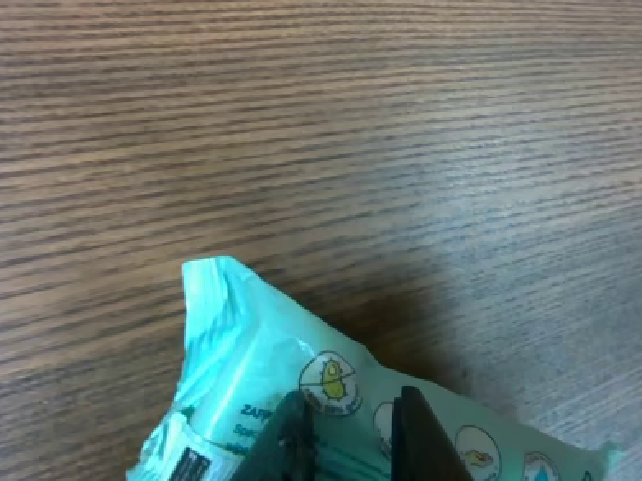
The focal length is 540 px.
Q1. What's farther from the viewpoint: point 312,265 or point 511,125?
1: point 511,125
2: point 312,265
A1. 1: point 511,125

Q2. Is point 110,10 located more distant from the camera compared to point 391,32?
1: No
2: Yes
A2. 1: No

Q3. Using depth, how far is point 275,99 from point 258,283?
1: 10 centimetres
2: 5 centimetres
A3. 2: 5 centimetres

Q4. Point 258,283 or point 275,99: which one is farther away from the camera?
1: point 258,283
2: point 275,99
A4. 2: point 275,99

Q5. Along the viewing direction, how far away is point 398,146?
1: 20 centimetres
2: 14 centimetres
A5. 2: 14 centimetres

